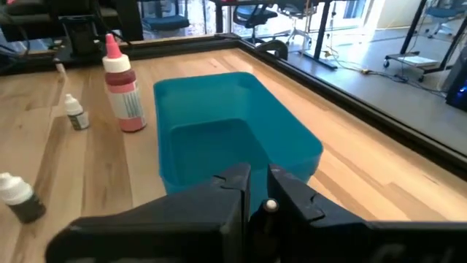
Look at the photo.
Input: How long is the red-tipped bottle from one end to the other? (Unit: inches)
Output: 4.7 in
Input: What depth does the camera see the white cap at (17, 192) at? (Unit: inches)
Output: 7.4 in
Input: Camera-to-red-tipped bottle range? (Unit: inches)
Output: 10.7 in
